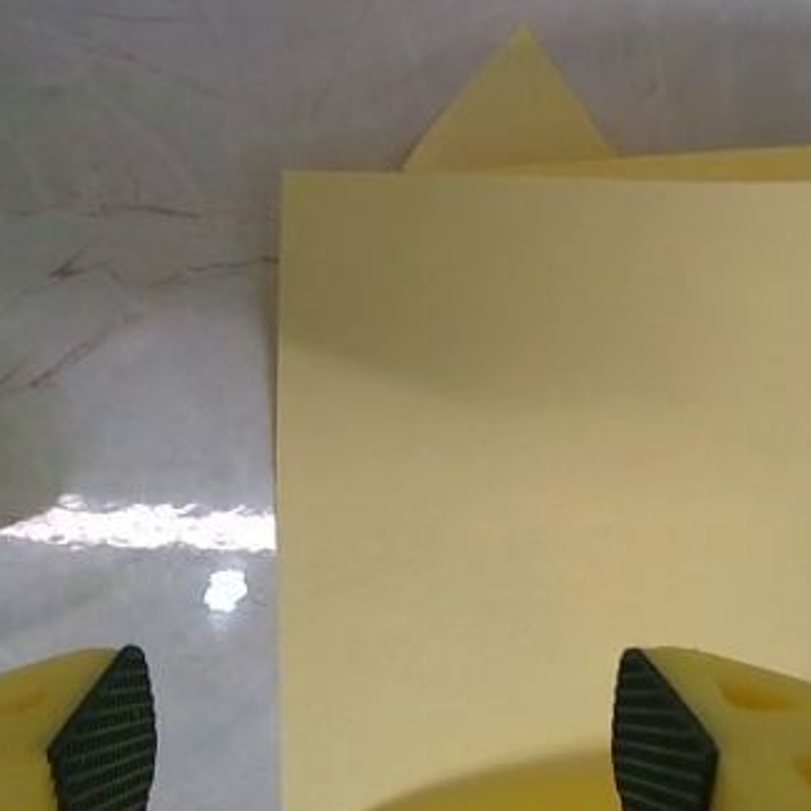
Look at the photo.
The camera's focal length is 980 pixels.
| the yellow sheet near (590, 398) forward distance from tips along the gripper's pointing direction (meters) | 0.043 |
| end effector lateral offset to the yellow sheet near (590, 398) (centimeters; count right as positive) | 2.8 |
